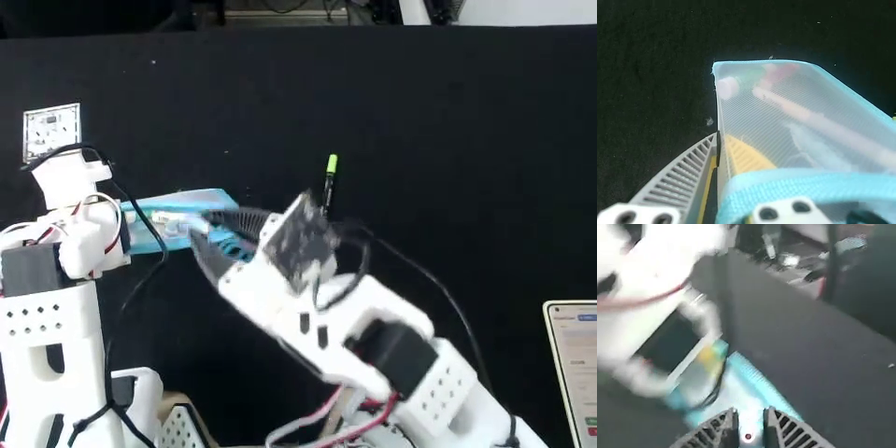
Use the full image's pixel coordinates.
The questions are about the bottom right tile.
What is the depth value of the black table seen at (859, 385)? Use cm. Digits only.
41.1
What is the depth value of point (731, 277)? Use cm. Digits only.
61.1
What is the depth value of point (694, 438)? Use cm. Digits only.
10.7
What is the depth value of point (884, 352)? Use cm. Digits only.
46.1
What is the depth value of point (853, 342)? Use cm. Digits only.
47.6
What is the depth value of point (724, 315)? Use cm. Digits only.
52.1
